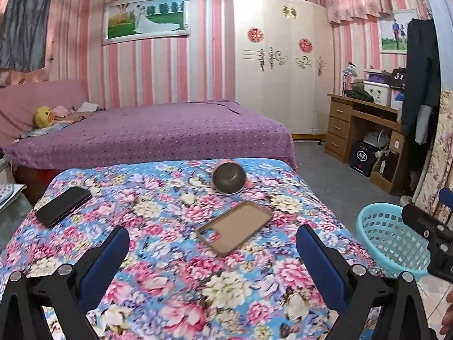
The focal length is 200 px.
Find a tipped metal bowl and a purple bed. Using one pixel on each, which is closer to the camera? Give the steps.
Tipped metal bowl: pixel (229, 177), depth ≈ 49.6 cm
Purple bed: pixel (152, 132), depth ≈ 113.3 cm
Comparison: 49.6 < 113.3
Closer: tipped metal bowl
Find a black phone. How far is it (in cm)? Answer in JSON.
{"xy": [62, 206], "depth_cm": 37.7}
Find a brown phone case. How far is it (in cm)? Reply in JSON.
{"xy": [234, 226], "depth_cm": 36.3}
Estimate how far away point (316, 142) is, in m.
2.697
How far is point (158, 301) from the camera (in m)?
0.218
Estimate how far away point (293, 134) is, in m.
2.713
